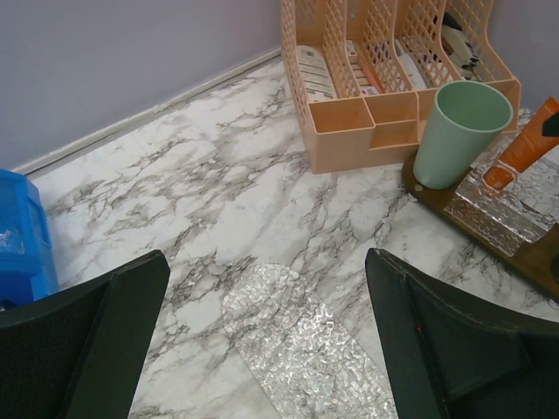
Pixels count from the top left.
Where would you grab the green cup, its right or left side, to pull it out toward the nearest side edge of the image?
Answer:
Right
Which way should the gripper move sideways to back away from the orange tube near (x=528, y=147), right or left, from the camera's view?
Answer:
Left
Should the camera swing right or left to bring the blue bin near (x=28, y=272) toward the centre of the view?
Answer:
Left
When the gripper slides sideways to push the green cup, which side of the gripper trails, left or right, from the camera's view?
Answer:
Left
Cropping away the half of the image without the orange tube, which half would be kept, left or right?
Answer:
Right
